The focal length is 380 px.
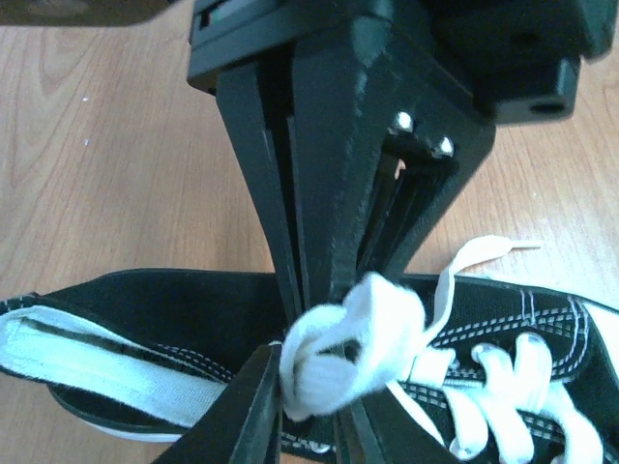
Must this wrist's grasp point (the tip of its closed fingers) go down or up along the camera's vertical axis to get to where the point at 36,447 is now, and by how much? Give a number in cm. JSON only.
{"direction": "down", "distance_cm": 5.0}

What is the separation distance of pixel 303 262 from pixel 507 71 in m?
0.07

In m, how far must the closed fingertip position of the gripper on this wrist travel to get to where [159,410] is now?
0.05

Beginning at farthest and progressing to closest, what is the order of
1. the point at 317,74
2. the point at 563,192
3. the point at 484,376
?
the point at 563,192 → the point at 484,376 → the point at 317,74

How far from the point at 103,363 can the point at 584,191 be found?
249 millimetres

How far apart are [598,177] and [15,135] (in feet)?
1.12

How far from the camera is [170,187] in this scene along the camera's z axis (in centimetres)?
20.8

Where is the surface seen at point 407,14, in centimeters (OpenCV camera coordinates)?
(2.0, -4.2, 7.2)

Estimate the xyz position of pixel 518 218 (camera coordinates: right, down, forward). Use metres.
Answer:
(0.115, -0.008, 0.203)

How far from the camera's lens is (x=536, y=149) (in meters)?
0.23

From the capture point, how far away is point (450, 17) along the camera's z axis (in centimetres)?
7.6

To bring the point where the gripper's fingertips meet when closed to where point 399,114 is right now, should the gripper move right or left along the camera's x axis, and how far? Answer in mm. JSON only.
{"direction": "right", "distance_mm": 19}

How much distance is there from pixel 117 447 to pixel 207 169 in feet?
0.46

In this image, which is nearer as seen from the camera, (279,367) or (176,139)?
(279,367)

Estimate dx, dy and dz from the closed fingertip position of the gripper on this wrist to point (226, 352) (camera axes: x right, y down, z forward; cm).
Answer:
(-2.8, 0.7, 3.8)

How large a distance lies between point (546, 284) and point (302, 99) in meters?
0.17

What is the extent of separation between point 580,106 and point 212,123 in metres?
0.24

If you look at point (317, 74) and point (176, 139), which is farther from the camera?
point (176, 139)

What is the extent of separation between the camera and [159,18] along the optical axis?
0.28m

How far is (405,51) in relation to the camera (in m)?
0.07

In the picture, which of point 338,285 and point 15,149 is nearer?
point 338,285

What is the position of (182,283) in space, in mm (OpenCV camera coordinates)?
(-48, 19, 148)

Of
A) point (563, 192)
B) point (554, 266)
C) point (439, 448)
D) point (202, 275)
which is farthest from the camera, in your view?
point (563, 192)

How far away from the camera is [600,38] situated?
0.08 m

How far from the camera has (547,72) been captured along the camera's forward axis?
0.287ft

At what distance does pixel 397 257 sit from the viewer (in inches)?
4.23

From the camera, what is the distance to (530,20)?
0.241 feet
